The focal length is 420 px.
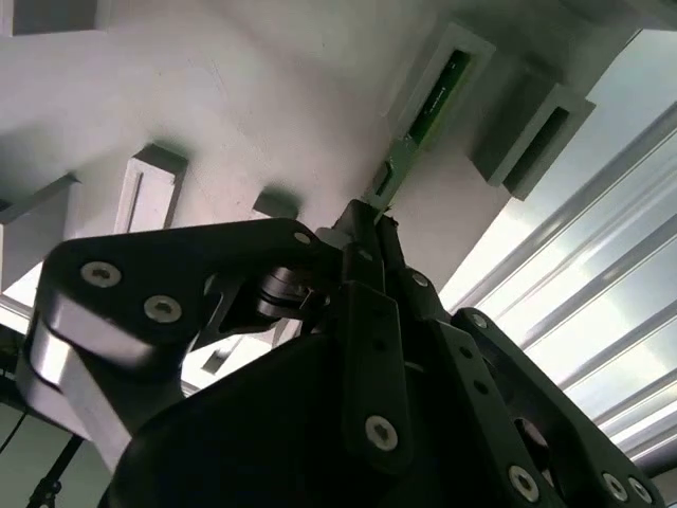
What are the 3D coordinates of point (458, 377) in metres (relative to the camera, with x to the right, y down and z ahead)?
(0.024, 0.025, 0.083)

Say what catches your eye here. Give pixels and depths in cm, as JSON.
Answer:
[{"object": "grey holder plate", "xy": [263, 95], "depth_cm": 14.4}]

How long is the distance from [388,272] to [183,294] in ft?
0.214

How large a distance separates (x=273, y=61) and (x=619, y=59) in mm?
116

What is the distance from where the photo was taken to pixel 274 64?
0.454 feet

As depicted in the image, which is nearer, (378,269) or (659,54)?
(378,269)

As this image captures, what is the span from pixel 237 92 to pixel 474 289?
13.1 cm

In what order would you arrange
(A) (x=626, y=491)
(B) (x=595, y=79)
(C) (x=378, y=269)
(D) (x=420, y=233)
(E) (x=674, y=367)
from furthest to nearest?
(E) (x=674, y=367), (D) (x=420, y=233), (B) (x=595, y=79), (C) (x=378, y=269), (A) (x=626, y=491)

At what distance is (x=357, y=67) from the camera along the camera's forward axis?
13.8cm

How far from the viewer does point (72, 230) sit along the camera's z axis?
17.7 cm

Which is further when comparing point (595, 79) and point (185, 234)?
point (595, 79)

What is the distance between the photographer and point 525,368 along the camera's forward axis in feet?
0.345

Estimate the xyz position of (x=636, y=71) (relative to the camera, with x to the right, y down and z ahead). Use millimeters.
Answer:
(102, -62, 142)

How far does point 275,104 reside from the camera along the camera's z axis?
145 millimetres

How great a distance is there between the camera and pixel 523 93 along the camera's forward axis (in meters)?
0.139

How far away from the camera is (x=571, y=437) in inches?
3.48

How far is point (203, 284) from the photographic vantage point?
0.269 ft

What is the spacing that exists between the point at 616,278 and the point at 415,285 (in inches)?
4.82
